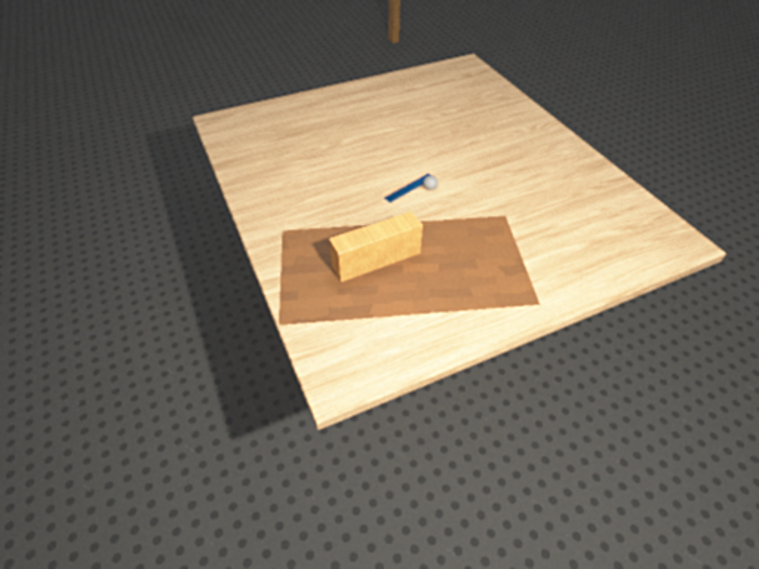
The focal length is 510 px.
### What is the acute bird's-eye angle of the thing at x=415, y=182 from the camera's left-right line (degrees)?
40

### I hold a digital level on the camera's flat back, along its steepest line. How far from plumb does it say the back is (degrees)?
49

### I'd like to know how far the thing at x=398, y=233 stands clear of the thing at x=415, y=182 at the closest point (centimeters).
14.6

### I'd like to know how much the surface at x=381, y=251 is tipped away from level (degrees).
90

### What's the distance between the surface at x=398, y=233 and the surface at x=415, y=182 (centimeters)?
31.4

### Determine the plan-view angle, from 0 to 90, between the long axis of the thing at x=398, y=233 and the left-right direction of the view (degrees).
26

